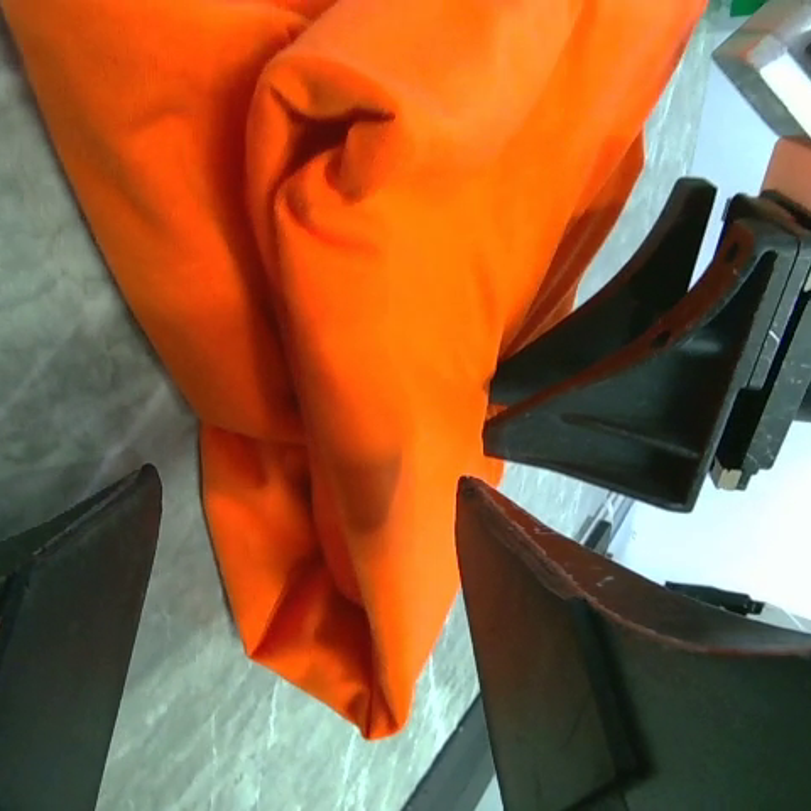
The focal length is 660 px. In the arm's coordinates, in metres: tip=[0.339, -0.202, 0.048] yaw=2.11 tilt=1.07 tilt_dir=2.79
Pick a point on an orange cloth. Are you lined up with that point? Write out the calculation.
Orange cloth: at (343, 198)
Where the gripper would land if lowered straight down: (199, 454)
Gap right in the picture: about 0.000 m
Gap up in the picture: about 0.062 m
Picture right, in the arm's axes = (cos(yaw), sin(yaw)) = (cos(2.11), sin(2.11)) = (-0.513, 0.858)
Picture up, in the arm's axes = (-sin(yaw), cos(yaw)) = (-0.858, -0.513)
Move = gap right * picture right + gap up * picture up = 0.000 * (-0.513, 0.858) + 0.062 * (-0.858, -0.513) = (-0.053, -0.032) m
New position = tip + move = (0.339, -0.202) + (-0.053, -0.032) = (0.286, -0.234) m
Length of the move = sqrt((-0.053)^2 + (-0.032)^2) = 0.062 m
Lined up (within 0.02 m)? 0.062 >= 0.02, so no
